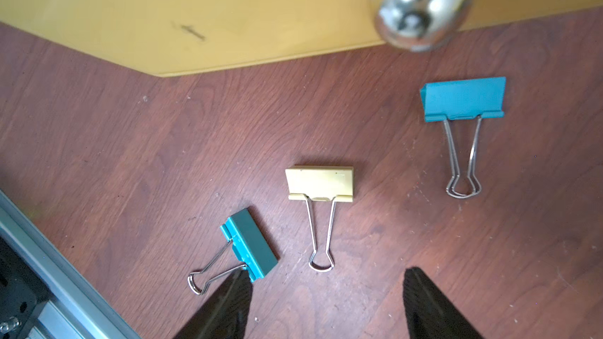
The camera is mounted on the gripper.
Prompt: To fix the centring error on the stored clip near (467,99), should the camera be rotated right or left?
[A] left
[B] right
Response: B

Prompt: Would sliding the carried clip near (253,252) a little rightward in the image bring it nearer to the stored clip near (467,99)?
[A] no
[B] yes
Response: B

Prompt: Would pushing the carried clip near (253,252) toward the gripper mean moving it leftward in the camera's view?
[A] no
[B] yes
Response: A

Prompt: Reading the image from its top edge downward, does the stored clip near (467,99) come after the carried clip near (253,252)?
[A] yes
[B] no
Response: B

